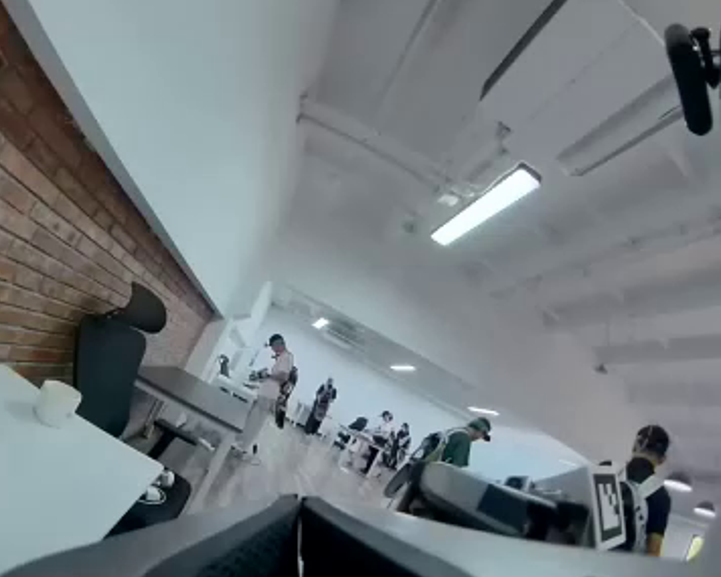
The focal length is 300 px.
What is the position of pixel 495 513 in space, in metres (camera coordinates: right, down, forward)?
(0.089, 0.131, 0.154)

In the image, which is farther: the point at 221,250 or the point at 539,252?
the point at 539,252

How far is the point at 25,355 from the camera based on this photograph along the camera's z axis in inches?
24.26

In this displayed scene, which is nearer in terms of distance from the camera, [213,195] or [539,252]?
[213,195]

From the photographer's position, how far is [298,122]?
2248 millimetres

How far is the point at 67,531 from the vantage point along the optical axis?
0.245 m

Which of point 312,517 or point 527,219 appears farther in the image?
point 527,219

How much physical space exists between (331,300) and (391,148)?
6.680 ft

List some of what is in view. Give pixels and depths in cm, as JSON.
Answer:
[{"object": "cup", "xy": [59, 403], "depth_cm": 46.7}]

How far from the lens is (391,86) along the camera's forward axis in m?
2.174

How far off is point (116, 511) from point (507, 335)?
4.725 meters

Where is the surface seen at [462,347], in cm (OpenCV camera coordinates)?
(140.3, 76.3, 412.3)

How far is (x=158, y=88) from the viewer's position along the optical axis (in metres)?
0.674

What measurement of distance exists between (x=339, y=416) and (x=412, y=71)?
5.235 meters

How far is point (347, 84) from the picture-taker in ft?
7.402

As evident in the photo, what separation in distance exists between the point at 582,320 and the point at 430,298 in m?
2.213

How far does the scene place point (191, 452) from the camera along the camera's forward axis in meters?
2.587

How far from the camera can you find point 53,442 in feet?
1.359
